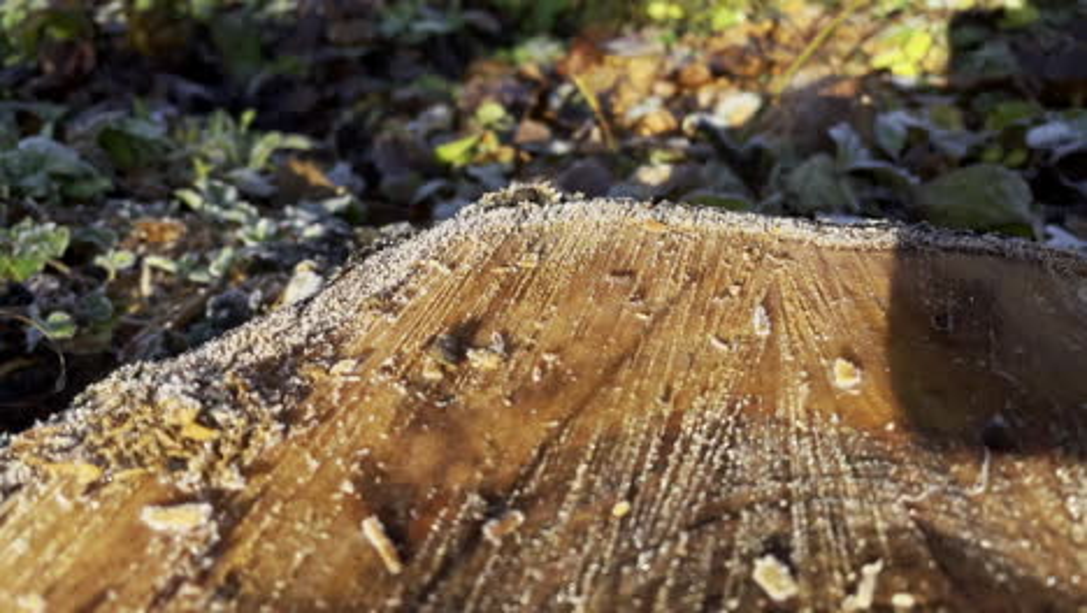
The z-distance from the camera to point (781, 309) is 0.552 m.
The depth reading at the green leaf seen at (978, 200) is 0.757 m.
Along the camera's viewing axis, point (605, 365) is 0.535 m out.
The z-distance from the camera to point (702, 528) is 0.487 m.
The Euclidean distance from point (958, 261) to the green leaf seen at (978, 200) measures 0.197 m.
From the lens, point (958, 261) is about 0.575 m away.
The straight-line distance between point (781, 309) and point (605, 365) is 0.074 m.
